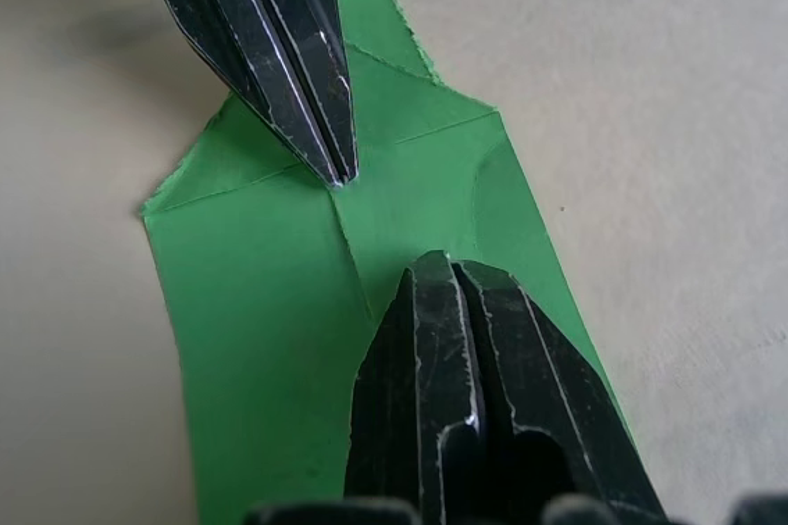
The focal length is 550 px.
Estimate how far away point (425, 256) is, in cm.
10.2
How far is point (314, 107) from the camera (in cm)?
10.7
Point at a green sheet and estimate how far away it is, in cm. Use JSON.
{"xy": [280, 267], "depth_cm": 10.7}
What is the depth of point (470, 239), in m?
0.108
